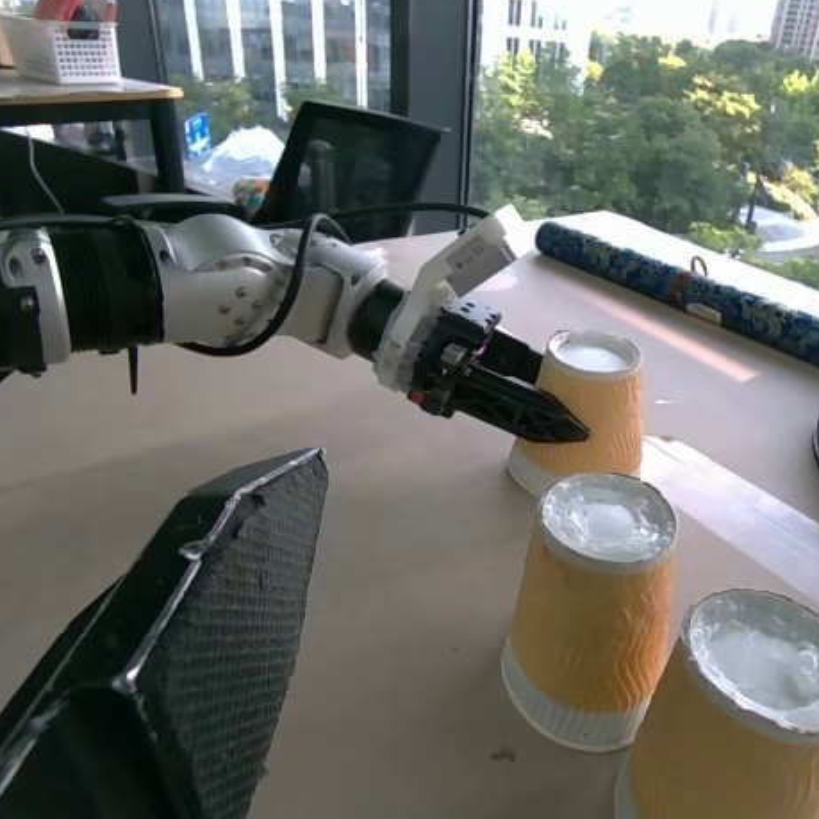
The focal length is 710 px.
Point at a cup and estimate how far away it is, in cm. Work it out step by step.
Location: (587, 645)
Endpoints: (562, 743), (628, 477)
Size in pixels = √((628 − 562)² + (743 − 477)²) = 274 px
Physical size ≈ 10.3 cm
Distance from the camera = focal length × physical size ÷ size in pixels = 710 × 10.3 ÷ 274 = 26.7 cm
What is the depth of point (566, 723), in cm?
26.1
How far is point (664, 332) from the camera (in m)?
0.612
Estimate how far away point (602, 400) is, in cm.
37.2
